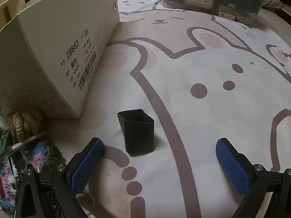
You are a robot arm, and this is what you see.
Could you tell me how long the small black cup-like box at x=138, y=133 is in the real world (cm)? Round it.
roughly 4 cm
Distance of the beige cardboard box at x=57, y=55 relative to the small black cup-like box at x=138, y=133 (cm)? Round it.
roughly 9 cm
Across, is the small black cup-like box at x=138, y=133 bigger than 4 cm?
no
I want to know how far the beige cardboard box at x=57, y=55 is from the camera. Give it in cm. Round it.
roughly 8 cm
